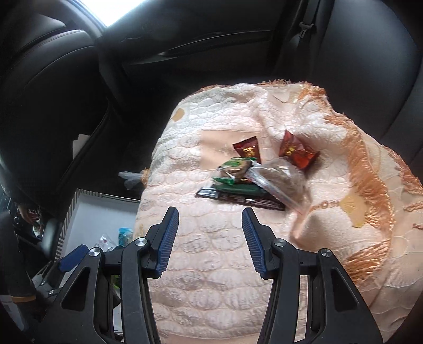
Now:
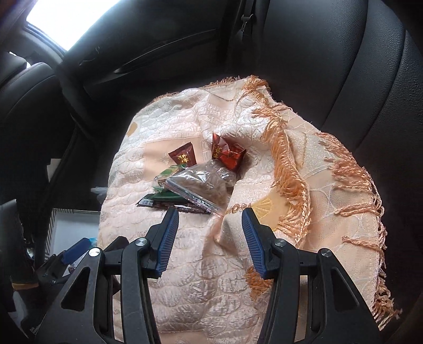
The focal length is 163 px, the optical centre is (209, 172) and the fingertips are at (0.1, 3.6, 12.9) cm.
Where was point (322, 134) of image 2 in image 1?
[386, 147]
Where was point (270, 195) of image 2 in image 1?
[350, 194]
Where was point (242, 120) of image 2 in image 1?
[317, 123]
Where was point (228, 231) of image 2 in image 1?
[314, 227]
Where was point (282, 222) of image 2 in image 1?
[367, 216]
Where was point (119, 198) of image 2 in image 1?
[168, 186]
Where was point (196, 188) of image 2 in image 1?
[279, 183]
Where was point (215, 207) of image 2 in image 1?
[294, 204]
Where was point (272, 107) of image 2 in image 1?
[337, 116]
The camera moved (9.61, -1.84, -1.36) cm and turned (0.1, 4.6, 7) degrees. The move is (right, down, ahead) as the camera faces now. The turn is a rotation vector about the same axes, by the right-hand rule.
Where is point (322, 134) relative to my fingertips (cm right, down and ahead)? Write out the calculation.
In image 1: (386, 147)
Lens distortion: too large to triangulate
Depth: about 14.7 cm
Right of the camera: about 12.7 cm
Down from the camera: about -4.3 cm
From the fingertips = (right, down, depth) - fingertips = (12.7, -4.3, 14.7) - (0.1, 3.6, 12.9) = (12.6, -7.9, 1.8) cm
Would the fingertips close on that exact spot? no
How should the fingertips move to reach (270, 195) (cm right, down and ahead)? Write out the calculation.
In image 1: (350, 194)
Lens distortion: too large to triangulate
Depth: about 16.9 cm
Right of the camera: about 6.7 cm
Down from the camera: about 2.5 cm
From the fingertips = (right, down, depth) - fingertips = (6.7, 2.5, 16.9) - (0.1, 3.6, 12.9) = (6.6, -1.1, 4.0) cm
Would the fingertips close on that exact spot? no
